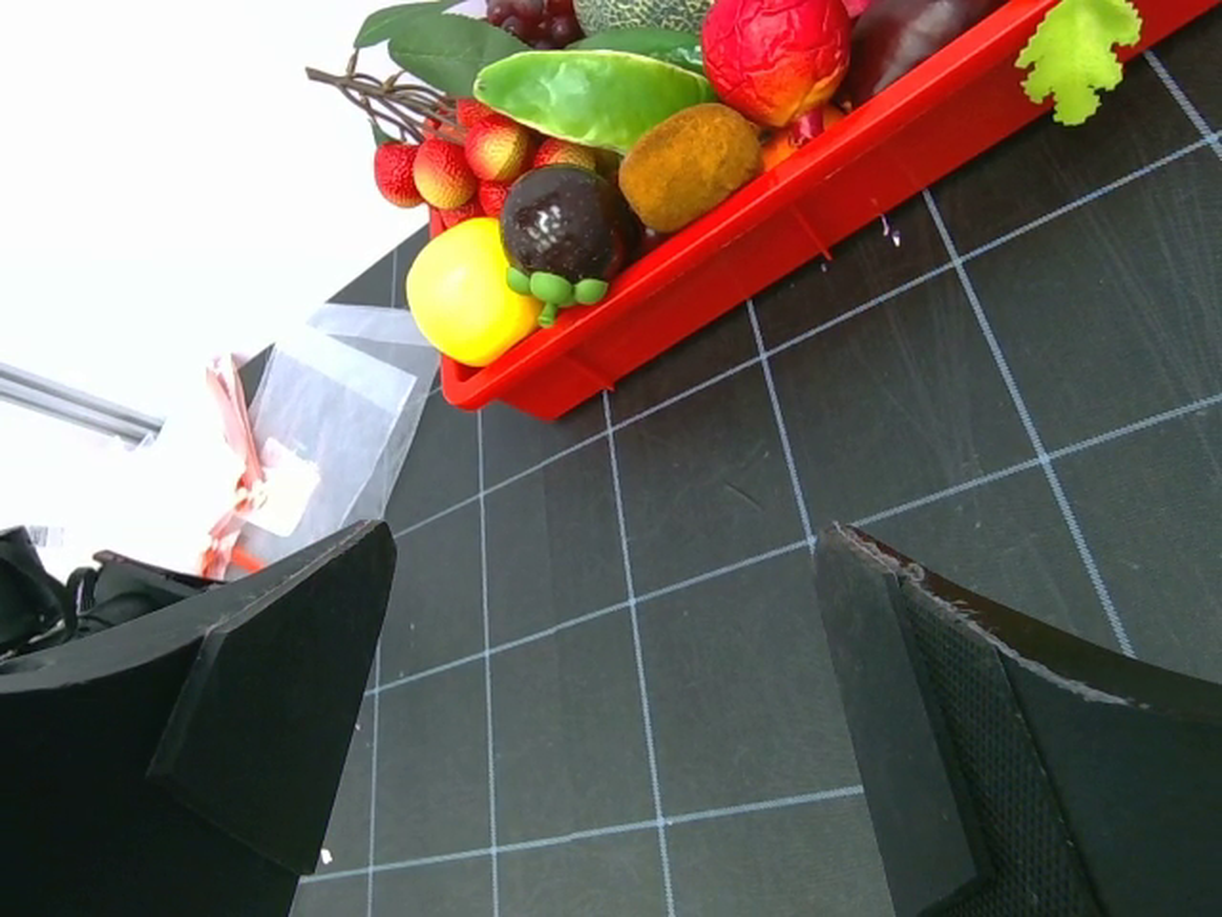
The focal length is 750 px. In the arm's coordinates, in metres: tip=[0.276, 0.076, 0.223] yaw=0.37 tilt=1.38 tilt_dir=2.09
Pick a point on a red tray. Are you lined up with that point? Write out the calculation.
Red tray: at (961, 104)
Where the gripper would land, going straight down: (930, 688)
Offset right in the picture ≈ 0.073 m
Offset up in the picture ≈ 0.231 m
Picture right, in the arm's axes = (cos(yaw), sin(yaw)) = (cos(0.37), sin(0.37)) = (0.932, 0.362)
Picture up, in the arm's axes = (-sin(yaw), cos(yaw)) = (-0.362, 0.932)
Move = offset right * picture right + offset up * picture up = 0.073 * (0.932, 0.362) + 0.231 * (-0.362, 0.932) = (-0.016, 0.242) m
New position = tip + move = (0.276, 0.076) + (-0.016, 0.242) = (0.260, 0.318) m
Distance to move = sqrt((-0.016)^2 + 0.242^2) = 0.243 m
Lined up (within 0.02 m)? 0.243 >= 0.02, so no
